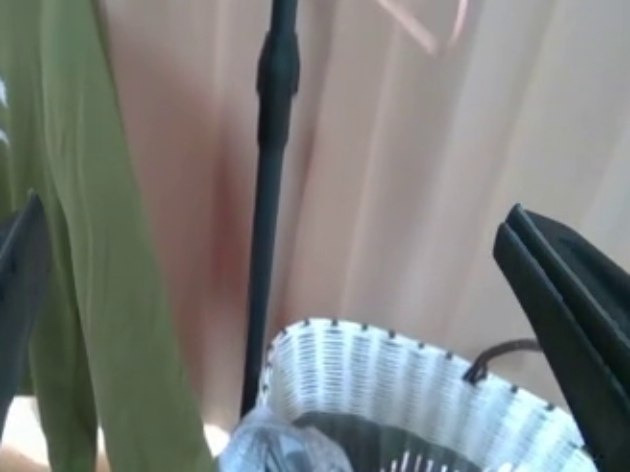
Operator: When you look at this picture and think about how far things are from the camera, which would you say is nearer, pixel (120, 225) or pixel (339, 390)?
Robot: pixel (120, 225)
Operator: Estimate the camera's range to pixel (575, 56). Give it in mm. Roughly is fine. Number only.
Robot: 688
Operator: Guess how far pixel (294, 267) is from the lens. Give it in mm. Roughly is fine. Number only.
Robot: 809
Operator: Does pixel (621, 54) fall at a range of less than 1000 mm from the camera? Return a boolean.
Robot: true
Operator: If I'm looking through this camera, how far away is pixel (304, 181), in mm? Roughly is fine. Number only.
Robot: 753
